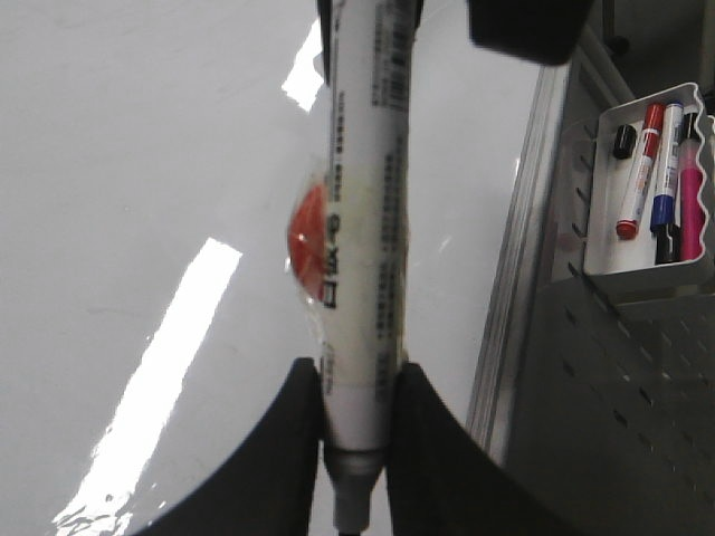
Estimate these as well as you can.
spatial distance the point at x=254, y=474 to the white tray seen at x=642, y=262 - 429 mm.
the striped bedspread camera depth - Not in this picture.
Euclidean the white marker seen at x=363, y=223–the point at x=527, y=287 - 194 mm.
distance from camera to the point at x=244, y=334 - 265 mm.
